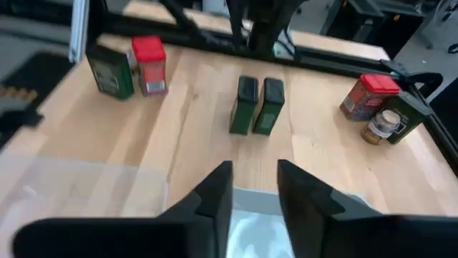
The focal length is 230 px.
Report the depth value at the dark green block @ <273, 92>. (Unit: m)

0.351m

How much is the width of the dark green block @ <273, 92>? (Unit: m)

0.032m

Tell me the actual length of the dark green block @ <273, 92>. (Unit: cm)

9.2cm

